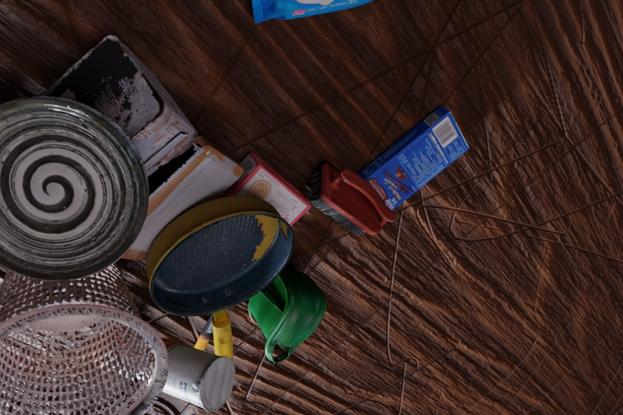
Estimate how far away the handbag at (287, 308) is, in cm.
80.1
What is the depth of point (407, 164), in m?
0.783
